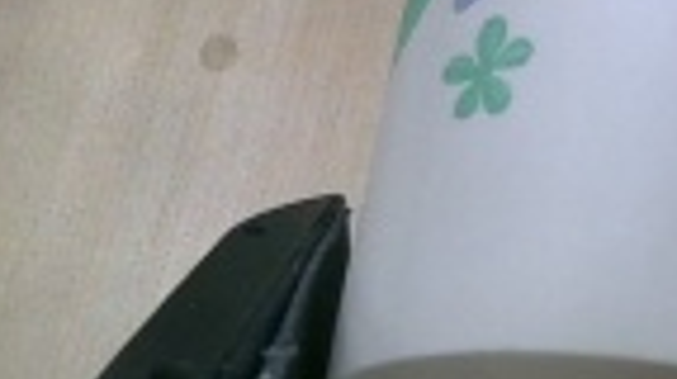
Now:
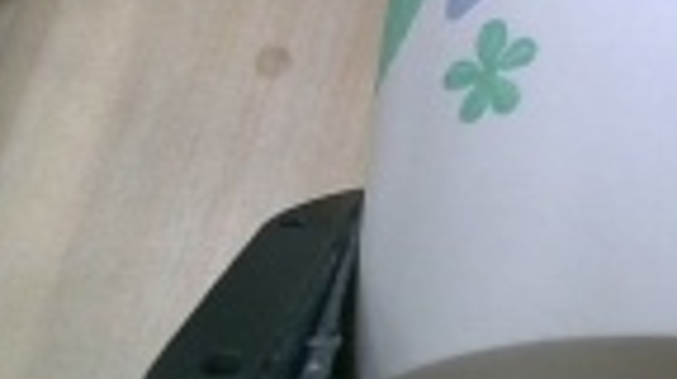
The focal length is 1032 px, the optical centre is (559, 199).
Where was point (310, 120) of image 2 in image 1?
[261, 115]
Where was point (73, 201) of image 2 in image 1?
[14, 216]
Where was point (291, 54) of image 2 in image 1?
[238, 44]
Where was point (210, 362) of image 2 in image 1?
on the gripper
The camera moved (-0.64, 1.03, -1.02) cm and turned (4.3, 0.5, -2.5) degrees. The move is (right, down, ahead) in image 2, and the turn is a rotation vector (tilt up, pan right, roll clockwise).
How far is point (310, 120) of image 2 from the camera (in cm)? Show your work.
In image 1: (261, 115)
Lens distortion: small
Corrected for the turn = (261, 115) rotated by (-4.3, -0.5, 2.5) degrees = (255, 179)
Shift in y = 179 − 120 = 59 px
Pixels from centre = 179 − 199 = -20 px
Depth = (focal length × move down − pixels from centre × move ahead) / shift = (1032 × 1.03 − (-20) × (-1.02)) / 59 = (1062.96 − 20.4) / 59 = 1042.56 / 59 = 17.7 cm
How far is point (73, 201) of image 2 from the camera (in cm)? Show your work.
In image 1: (14, 216)
Lens distortion: small
Corrected for the turn = (14, 216) rotated by (-4.3, -0.5, 2.5) degrees = (-1, 270)
Shift in x = -1 − 73 = -74 px
Pixels from centre = -1 − 559 = -560 px
Depth = (focal length × move right − pixels from centre × move ahead) / shift = (1032 × (-0.64) − (-560) × (-1.02)) / (-74) = (-660.48 − 571.2) / (-74) = -1231.68 / (-74) = 16.6 cm
